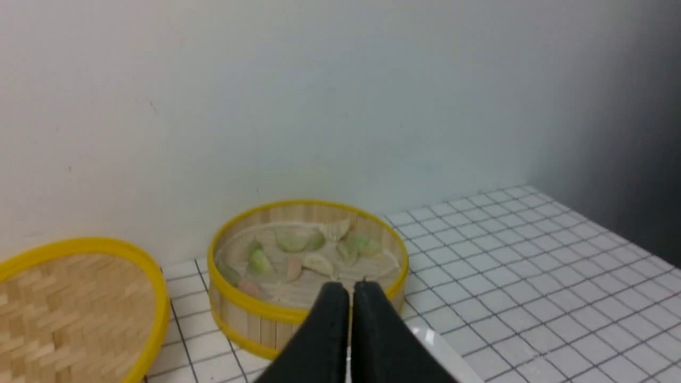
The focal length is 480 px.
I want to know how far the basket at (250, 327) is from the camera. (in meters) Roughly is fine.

The camera is 0.54 meters from the basket at (250, 327).

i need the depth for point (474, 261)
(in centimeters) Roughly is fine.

I'd estimate 77 centimeters.

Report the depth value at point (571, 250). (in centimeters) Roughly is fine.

Point (571, 250) sits about 82 centimeters away.

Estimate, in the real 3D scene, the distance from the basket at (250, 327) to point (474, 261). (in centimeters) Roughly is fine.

About 39 centimeters, straight-line.

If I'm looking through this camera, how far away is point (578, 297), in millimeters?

Close to 707 millimeters.

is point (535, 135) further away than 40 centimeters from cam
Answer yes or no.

yes

